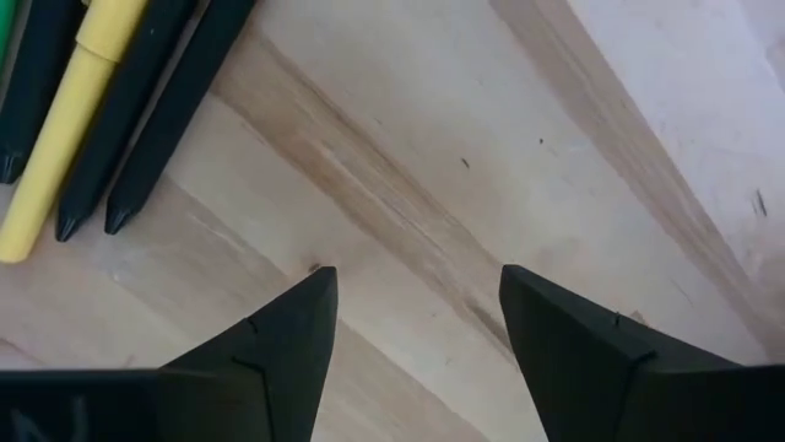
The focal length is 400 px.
Q: What lateral offset do the fingertips have to make up to be aligned with the yellow pen?
[a] right by 106 mm
[b] left by 106 mm
A: b
Q: In gripper-forward terms, how far away is the yellow pen from the tips?
[a] 45 mm
[b] 23 mm
A: b
Q: How far up or down in the gripper frame must the TCP shift to be aligned with the yellow pen?
[a] up by 40 mm
[b] down by 40 mm
A: a
